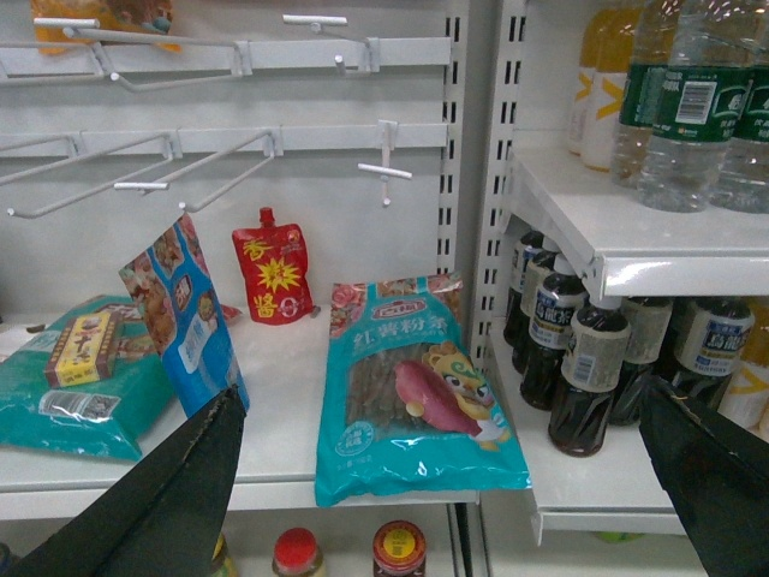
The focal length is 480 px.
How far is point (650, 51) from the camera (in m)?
0.44
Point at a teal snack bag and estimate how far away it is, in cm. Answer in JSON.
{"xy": [412, 420], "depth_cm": 48.7}
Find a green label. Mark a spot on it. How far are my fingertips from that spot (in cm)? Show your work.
Where the fingertips would meet: pixel (437, 408), depth ~ 10.0 cm
Green label: pixel (701, 99), depth ~ 38.6 cm
Ahead = object depth - fingertip depth = 38.6 - 10.0 = 28.6 cm
Right of the fingertips ~ 23.7 cm
Down from the fingertips ~ -18.4 cm
Straight-line distance = sqrt(ahead**2 + right**2 + down**2) = sqrt(28.6**2 + 23.7**2 + (-18.4)**2) = 41.5 cm
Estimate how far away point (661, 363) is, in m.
0.59
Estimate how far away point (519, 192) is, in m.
0.60
